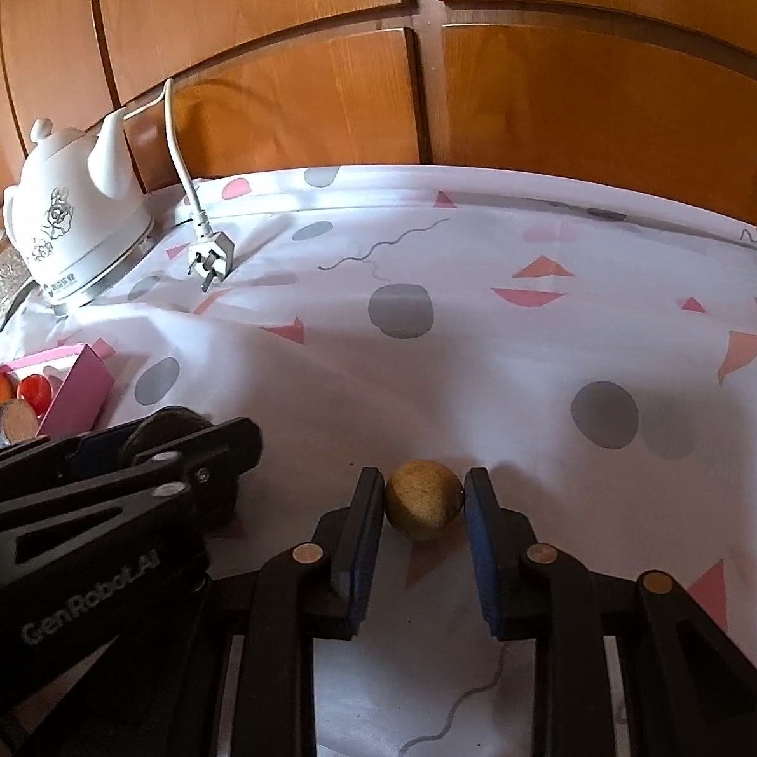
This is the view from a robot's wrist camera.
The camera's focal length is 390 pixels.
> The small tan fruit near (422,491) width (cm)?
2.2 cm
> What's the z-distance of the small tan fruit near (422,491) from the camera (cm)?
10.7 cm
